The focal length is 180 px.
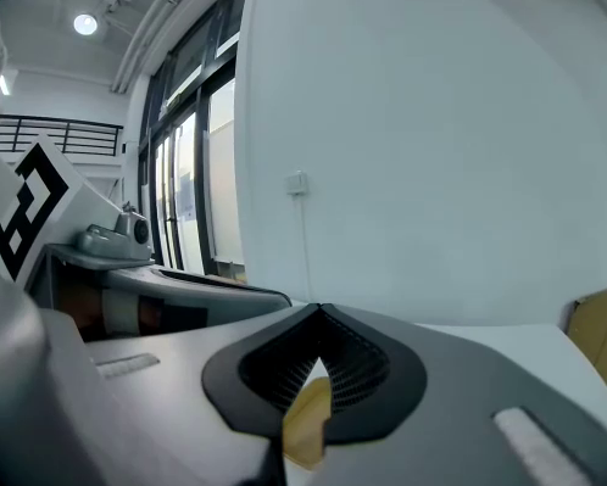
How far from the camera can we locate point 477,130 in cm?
33.8

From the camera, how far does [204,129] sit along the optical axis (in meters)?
1.499

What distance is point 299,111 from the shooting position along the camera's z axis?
0.630 metres

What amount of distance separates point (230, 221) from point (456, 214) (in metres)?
1.480

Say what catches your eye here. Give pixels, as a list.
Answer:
- container [307, 419]

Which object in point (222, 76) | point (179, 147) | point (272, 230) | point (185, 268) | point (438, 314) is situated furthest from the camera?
point (185, 268)

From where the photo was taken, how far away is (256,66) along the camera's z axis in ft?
2.279

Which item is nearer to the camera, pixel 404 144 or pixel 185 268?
pixel 404 144

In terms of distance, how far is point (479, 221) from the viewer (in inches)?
15.74

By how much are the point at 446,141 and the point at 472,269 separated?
0.403 meters

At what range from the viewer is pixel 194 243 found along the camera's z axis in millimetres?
1868

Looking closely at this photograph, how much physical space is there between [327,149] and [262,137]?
1.117ft

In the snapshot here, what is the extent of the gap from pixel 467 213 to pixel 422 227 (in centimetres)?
14.5

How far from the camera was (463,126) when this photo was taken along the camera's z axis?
357 millimetres

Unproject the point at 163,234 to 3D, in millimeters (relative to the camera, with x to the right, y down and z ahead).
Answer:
(-2028, -68, 2394)

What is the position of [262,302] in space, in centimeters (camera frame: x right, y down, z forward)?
(-2.3, 3.4, 10.3)

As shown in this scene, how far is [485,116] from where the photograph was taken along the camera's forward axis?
30.9cm
